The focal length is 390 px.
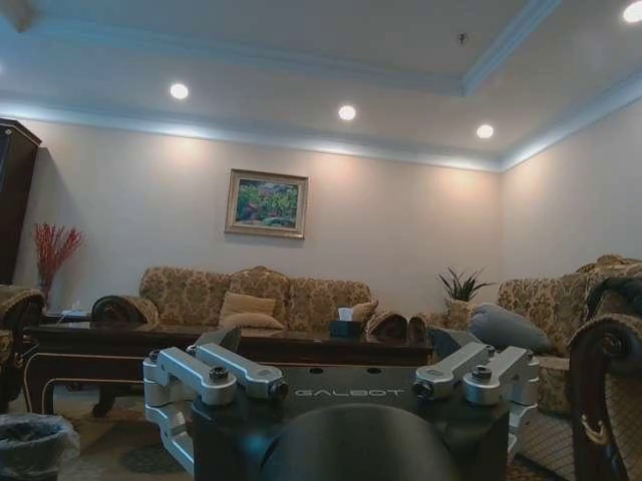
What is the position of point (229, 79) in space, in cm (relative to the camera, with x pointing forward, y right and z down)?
(340.3, -75.1, -141.7)

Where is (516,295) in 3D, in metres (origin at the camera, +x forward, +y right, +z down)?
(2.799, 1.433, 0.376)

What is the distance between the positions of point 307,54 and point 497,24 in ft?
4.631

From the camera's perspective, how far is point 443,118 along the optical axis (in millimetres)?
3870

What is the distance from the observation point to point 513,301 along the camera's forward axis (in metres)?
2.801

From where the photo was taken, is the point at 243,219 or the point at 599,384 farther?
the point at 243,219

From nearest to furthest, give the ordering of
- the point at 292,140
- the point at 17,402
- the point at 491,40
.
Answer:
the point at 17,402 < the point at 491,40 < the point at 292,140

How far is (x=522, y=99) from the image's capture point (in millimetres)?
3468

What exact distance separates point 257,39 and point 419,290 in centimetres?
280.5

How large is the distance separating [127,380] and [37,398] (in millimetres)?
391

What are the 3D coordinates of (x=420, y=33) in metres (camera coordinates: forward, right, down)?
(2.865, 0.770, -1.537)

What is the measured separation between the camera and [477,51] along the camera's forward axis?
3.019 meters

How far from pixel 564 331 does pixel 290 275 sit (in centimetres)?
239.0

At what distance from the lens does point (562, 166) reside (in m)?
3.622

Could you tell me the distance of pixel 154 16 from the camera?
2.836 m

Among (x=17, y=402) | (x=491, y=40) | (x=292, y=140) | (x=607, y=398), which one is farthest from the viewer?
(x=292, y=140)

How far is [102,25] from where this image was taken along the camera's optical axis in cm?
295.4

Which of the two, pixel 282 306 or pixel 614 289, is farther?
pixel 282 306

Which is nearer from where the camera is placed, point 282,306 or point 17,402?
point 17,402

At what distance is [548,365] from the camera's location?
1.676 metres

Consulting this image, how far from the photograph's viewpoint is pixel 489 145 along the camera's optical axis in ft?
14.415

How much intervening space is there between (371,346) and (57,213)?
3.390 meters

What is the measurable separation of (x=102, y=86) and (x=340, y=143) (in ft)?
7.757
